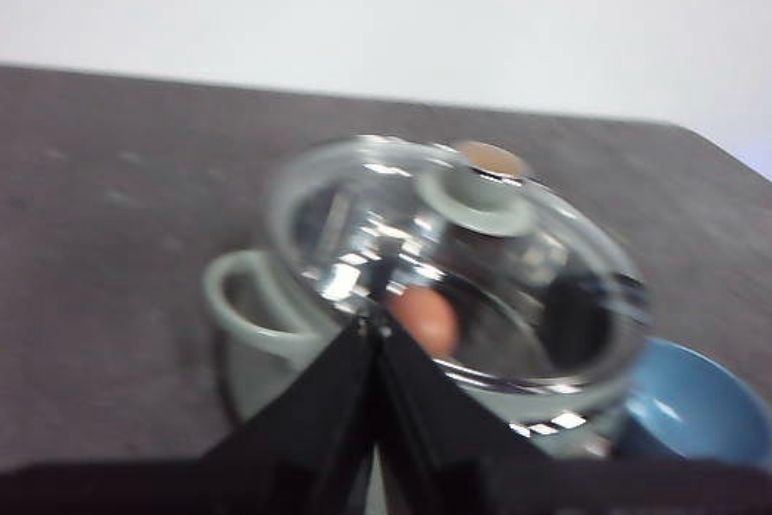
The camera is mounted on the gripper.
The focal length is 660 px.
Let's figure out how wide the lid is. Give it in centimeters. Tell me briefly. Something like 11.5 cm.
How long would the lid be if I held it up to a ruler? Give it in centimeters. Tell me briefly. Looks like 23.0 cm.
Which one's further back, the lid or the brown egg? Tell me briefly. That would be the lid.
